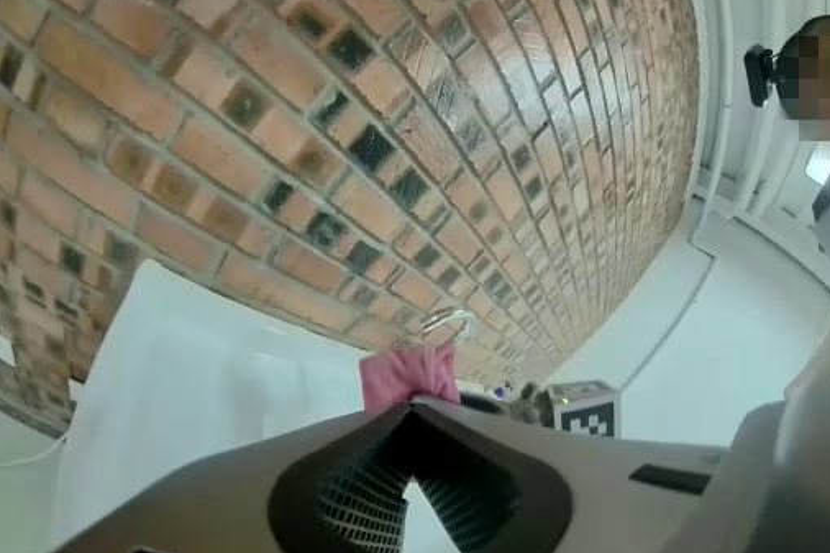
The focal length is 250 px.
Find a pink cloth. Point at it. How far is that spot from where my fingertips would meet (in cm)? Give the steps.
Where the fingertips would meet: pixel (430, 389), depth ~ 11.0 cm
Pink cloth: pixel (402, 374), depth ~ 23.3 cm
Ahead = object depth - fingertip depth = 23.3 - 11.0 = 12.3 cm
Right of the fingertips ~ -1.9 cm
Down from the fingertips ~ 4.4 cm
Straight-line distance = sqrt(ahead**2 + right**2 + down**2) = sqrt(12.3**2 + (-1.9)**2 + 4.4**2) = 13.2 cm
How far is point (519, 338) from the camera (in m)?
0.83
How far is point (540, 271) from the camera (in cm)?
63.4
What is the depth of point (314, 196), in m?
0.30
